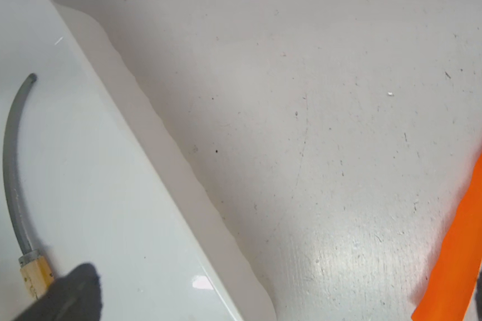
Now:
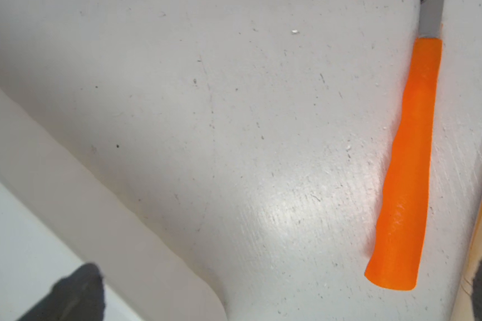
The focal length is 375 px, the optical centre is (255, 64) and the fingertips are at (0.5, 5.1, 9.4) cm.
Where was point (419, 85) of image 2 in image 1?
out of view
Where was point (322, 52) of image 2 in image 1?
[409, 116]
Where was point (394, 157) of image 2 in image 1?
[457, 218]
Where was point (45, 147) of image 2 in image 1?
[163, 138]
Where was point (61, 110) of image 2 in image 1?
[178, 110]
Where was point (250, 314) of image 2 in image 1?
out of view
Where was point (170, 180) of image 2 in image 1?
[254, 191]
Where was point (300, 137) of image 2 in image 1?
[375, 182]
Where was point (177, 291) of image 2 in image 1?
[248, 287]
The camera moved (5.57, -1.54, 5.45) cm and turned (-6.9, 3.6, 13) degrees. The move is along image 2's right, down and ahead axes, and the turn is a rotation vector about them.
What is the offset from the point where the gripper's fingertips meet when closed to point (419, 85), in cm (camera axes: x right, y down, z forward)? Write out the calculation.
Same point in image 1: out of view, so can't triangulate
Depth by eye ≈ 20.7 cm
Right of the camera = (x − centre x) × depth ÷ focal length = (419 − 255) × 20.7 ÷ 375 = 9.1 cm
Down from the camera = (y − centre y) × depth ÷ focal length = (85 − 64) × 20.7 ÷ 375 = 1.2 cm
Offset = (right, down, depth) − fingertips = (9.1, 1.2, 20.7) − (0.5, 5.1, 9.4) = (8.6, -3.9, 11.3) cm
Between the fingers? no
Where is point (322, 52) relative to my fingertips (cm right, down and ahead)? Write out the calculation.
Same point in image 1: (409, 116)
Lens distortion: small
Corrected for the turn = (409, 116) rotated by (6.9, -3.6, -13) degrees = (384, 38)
Shift in x = 384 − 322 = 62 px
Pixels from centre = 384 − 255 = 129 px
Depth = (focal length × move right − pixels from centre × move ahead) ÷ shift = (375 × 5.57 − 129 × 5.45) ÷ 62 = (2088.75 − 703.05) ÷ 62 = 1385.7 ÷ 62 = 22.4 cm
Right of the camera = (x − centre x) × depth ÷ focal length = (322 − 255) × 22.4 ÷ 375 = 4.0 cm
Down from the camera = (y − centre y) × depth ÷ focal length = (52 − 64) × 22.4 ÷ 375 = -0.7 cm
Offset = (right, down, depth) − fingertips = (4.0, -0.7, 22.4) − (0.5, 5.1, 9.4) = (3.5, -5.8, 13.0) cm
Between the fingers? no
